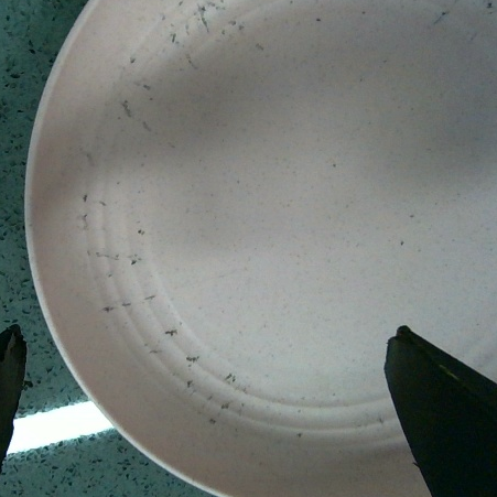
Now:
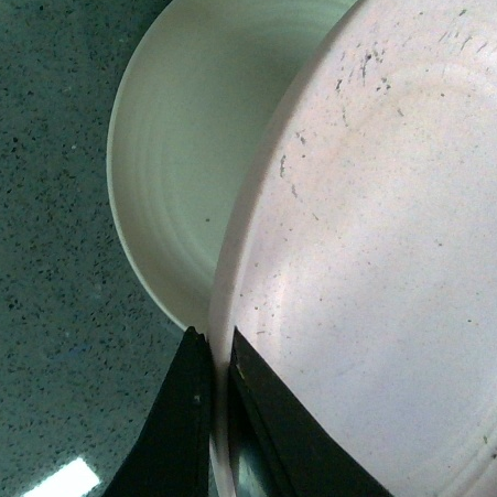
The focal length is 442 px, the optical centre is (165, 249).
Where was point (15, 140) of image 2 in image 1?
out of view
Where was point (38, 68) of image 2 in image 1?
out of view
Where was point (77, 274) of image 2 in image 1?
out of view
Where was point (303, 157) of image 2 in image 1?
moved
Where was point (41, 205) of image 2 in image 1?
out of view
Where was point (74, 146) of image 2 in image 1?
out of view
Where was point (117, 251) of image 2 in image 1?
out of view
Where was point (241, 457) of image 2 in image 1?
on the gripper
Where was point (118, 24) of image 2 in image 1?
out of view
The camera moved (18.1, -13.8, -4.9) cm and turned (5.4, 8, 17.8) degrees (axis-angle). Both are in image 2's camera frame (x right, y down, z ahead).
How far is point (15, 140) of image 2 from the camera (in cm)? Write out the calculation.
In image 1: out of view, so can't triangulate
Depth by eye ≈ 22.9 cm
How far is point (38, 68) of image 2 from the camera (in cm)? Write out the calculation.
In image 1: out of view, so can't triangulate
Depth by eye ≈ 22.9 cm
